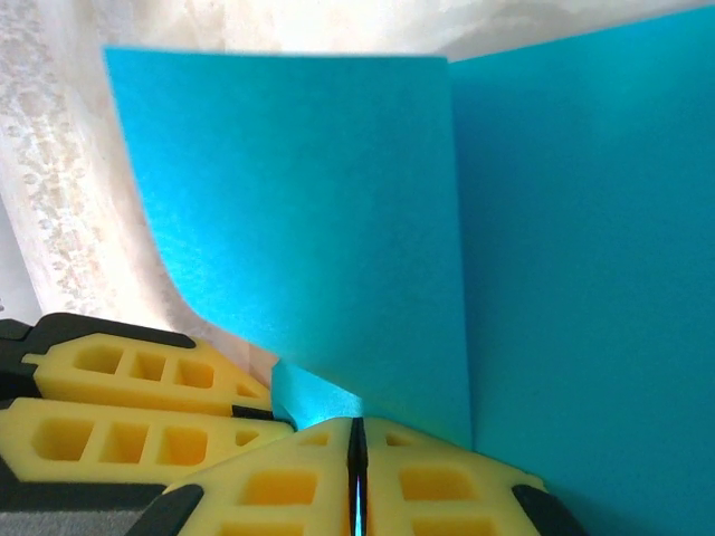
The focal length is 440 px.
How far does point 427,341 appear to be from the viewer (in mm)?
72

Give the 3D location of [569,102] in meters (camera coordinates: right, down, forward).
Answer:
(0.023, -0.019, 0.048)

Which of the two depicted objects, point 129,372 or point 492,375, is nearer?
point 492,375

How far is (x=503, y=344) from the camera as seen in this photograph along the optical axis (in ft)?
0.208

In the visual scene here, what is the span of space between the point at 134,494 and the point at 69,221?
0.235 m

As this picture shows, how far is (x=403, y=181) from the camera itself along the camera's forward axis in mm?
62

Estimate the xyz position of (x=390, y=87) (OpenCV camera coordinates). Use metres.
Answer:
(0.004, -0.024, 0.057)

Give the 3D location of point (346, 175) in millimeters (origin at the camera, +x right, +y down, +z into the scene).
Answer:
(-2, -14, 64)

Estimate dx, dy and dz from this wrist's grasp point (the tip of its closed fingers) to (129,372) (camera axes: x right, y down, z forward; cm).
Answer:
(-5.9, -1.0, 1.8)

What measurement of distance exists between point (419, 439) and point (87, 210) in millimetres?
218

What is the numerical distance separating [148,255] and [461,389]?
0.143m

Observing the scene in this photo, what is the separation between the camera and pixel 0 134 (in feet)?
1.199

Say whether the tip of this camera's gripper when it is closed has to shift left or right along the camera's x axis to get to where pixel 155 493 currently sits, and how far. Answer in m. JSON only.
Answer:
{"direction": "left", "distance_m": 0.041}

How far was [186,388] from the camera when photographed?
11.3 centimetres

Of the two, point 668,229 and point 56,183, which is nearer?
point 668,229

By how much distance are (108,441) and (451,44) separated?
3.97 inches

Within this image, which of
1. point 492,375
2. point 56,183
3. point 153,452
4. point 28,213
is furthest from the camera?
point 28,213

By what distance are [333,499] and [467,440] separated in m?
0.027

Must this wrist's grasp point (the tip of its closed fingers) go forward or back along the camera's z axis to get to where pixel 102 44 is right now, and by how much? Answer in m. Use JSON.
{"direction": "forward", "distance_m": 0.048}

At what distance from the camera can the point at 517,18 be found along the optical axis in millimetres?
49

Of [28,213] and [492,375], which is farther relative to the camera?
[28,213]

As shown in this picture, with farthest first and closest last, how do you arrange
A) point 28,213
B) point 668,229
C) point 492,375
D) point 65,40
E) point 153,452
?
point 28,213
point 65,40
point 153,452
point 492,375
point 668,229

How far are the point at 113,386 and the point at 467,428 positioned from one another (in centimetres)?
8.4

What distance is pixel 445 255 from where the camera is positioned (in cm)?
6.4

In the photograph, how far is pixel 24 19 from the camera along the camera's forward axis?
0.661 ft

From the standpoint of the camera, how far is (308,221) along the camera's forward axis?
0.227ft

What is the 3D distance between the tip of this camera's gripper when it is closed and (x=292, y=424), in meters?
0.027
